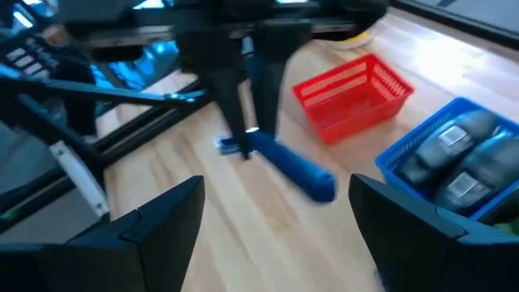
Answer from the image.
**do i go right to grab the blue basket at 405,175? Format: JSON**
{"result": true}

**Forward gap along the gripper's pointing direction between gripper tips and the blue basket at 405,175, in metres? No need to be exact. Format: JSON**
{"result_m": 0.20}

